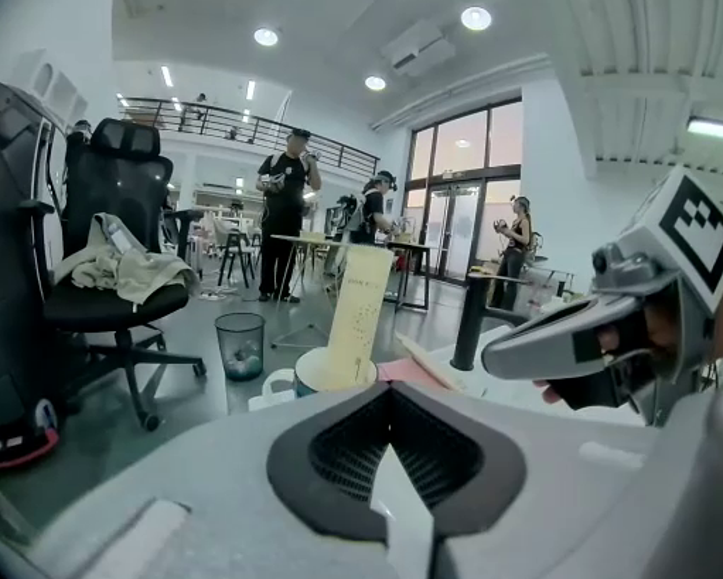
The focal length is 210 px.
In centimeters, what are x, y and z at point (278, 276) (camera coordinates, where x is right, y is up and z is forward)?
(-83.2, 12.1, 210.0)

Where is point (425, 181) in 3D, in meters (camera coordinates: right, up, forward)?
(1.647, 2.893, 5.131)

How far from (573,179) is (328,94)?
6132 mm

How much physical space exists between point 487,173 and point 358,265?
4990mm

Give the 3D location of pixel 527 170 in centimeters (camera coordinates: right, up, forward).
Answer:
(284.1, 209.5, 273.7)

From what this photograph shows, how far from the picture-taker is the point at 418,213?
538.8cm

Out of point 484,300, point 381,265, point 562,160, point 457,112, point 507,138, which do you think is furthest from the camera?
point 457,112

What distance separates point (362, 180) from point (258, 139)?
117.48 inches

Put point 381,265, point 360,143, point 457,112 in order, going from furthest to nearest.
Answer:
point 360,143
point 457,112
point 381,265

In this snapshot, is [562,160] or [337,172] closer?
[562,160]

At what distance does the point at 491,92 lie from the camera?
2.838m

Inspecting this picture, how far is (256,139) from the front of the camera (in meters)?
4.537

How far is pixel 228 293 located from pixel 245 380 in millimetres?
1403

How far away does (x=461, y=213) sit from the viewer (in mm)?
4354

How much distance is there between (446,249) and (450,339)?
3.568 m

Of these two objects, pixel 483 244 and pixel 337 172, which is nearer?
pixel 483 244

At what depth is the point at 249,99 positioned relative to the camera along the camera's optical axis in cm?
416.1

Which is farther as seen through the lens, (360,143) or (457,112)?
(360,143)

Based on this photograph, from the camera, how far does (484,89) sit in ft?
9.633

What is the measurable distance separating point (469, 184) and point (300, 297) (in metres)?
4.332

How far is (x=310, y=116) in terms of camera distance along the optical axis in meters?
4.753

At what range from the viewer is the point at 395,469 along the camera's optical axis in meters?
0.170

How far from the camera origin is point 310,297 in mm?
2380
